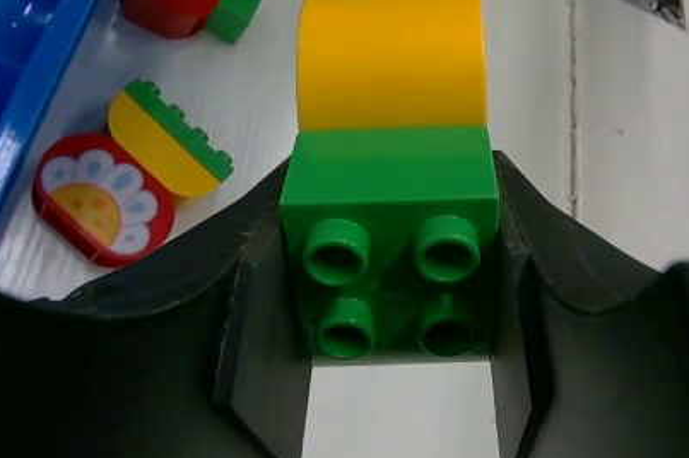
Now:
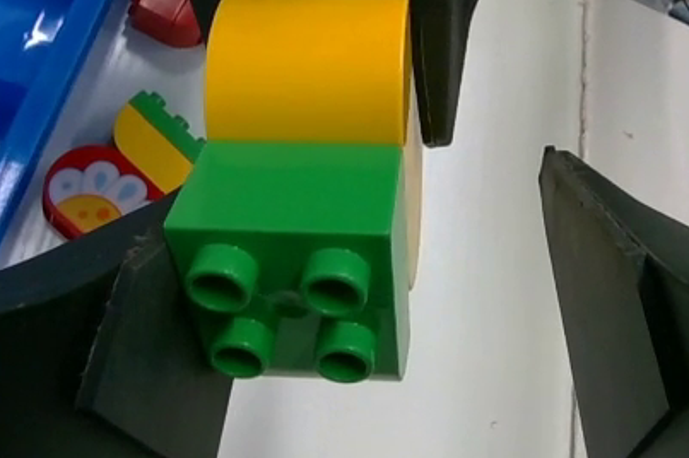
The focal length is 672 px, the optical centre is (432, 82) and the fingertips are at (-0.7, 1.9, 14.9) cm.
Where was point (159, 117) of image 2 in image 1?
[155, 105]
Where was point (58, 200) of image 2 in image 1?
[52, 189]
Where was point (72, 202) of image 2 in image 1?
[66, 191]
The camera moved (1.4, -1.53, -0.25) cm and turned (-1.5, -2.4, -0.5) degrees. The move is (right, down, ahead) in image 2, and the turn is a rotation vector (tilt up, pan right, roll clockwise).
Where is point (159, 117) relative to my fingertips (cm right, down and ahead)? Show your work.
In image 1: (155, 105)
Lens distortion: small
Without the rotation = (155, 105) rotated by (1.5, 2.4, 0.5) degrees = (187, 85)
Disparity in y = 85 - 117 = -32 px
Pixels from centre = 85 - 82 = 3 px
Depth = (focal length * move down - pixels from centre * move ahead) / disparity = (672 * (-1.53) - 3 * (-0.25)) / (-32) = (-1028.16 - (-0.75)) / (-32) = -1027.41 / (-32) = 32.1 cm
Right of the camera = (x - centre x) * depth / focal length = (159 - 432) * 32.1 / 672 = -13.0 cm
Down from the camera = (y - centre y) * depth / focal length = (117 - 82) * 32.1 / 672 = 1.7 cm
From the fingertips = (right, down, depth) - fingertips = (-13.0, 1.7, 32.1) - (-0.7, 1.9, 14.9) = (-12.3, -0.2, 17.2) cm
Between the fingers? no
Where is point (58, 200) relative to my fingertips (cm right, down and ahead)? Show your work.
In image 1: (52, 189)
Lens distortion: small
Without the rotation = (52, 189) rotated by (1.5, 2.4, 0.5) degrees = (89, 166)
Disparity in y = 166 - 200 = -34 px
Pixels from centre = 166 - 82 = 84 px
Depth = (focal length * move down - pixels from centre * move ahead) / disparity = (672 * (-1.53) - 84 * (-0.25)) / (-34) = (-1028.16 - (-21)) / (-34) = -1007.16 / (-34) = 29.6 cm
Right of the camera: about -16.6 cm
Down from the camera: about 5.3 cm
From the fingertips = (right, down, depth) - fingertips = (-16.6, 5.3, 29.6) - (-0.7, 1.9, 14.9) = (-15.9, 3.4, 14.7) cm
Between the fingers? no
